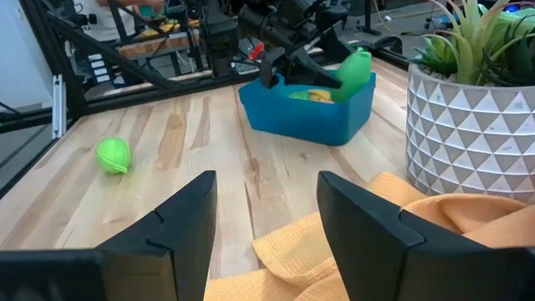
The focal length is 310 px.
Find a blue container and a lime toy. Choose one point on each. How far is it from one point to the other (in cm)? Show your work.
Blue container: at (321, 122), depth ≈ 41.0 cm
Lime toy: at (114, 155), depth ≈ 45.3 cm
Difference in the image plane ≈ 30.0 cm
Depth difference = 45.3 - 41.0 = 4.3 cm
Distance = sqrt(difference in the image plane^2 + depth difference^2) = sqrt(30.0^2 + 4.3^2) = 30.3 cm
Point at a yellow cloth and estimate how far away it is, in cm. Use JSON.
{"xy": [501, 222], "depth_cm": 22.9}
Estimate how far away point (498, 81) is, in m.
0.23
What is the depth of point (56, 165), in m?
0.52
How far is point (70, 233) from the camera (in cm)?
35.4
